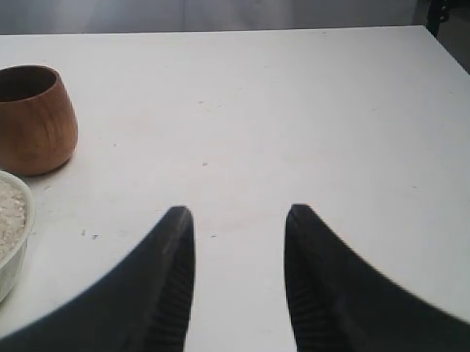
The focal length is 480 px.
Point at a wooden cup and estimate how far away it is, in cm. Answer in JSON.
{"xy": [22, 105], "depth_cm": 38.1}
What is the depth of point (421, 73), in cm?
57.8
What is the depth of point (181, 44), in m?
0.644
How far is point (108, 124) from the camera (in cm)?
48.3
